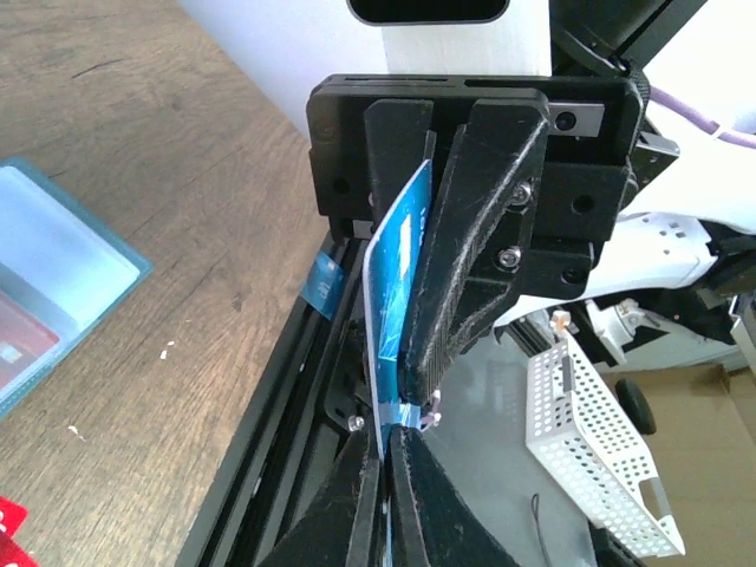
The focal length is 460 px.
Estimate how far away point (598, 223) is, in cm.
14.8
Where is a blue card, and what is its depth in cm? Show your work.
Location: (392, 253)
Endpoints: (386, 450), (398, 196)
Size in the image = √((398 − 386)² + (450 − 196)²) = 254 px
True size ≈ 4.8 cm
Depth = focal length × true size ÷ size in the image = 460 × 4.8 ÷ 254 = 8.7 cm
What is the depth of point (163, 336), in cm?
30.8
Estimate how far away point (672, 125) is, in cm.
27.0
